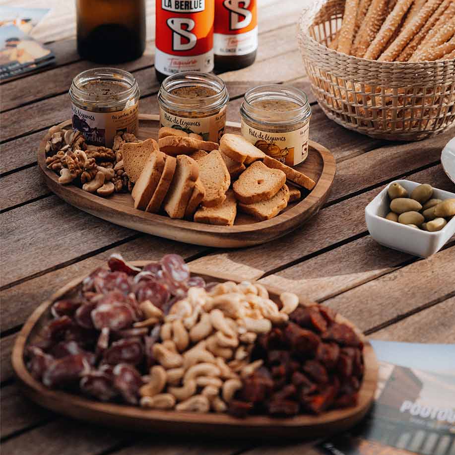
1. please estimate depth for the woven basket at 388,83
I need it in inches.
58.7 in
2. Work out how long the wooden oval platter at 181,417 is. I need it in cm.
27.6 cm
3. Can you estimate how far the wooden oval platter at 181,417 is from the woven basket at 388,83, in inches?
18.2 in
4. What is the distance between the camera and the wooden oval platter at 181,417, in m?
1.165 m
